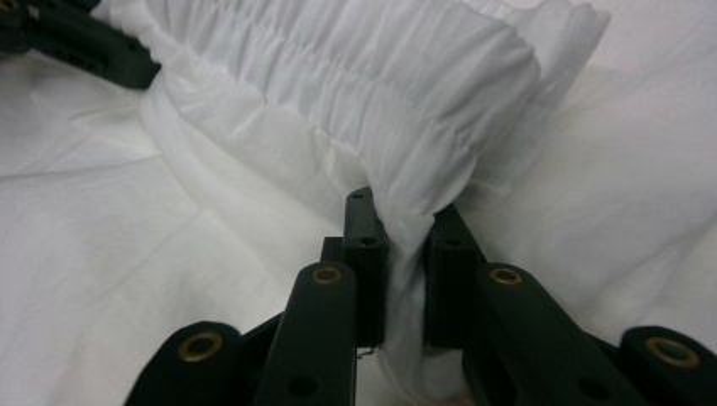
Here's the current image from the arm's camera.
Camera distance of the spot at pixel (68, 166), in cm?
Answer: Estimated at 16 cm.
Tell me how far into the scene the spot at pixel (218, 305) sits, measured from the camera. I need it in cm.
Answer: I'd estimate 11 cm.
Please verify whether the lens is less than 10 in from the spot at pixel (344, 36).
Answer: yes
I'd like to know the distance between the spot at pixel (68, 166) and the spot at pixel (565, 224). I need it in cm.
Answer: It comes to 20 cm.
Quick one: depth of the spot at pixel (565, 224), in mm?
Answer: Close to 103 mm.
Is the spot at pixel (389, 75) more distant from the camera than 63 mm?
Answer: yes
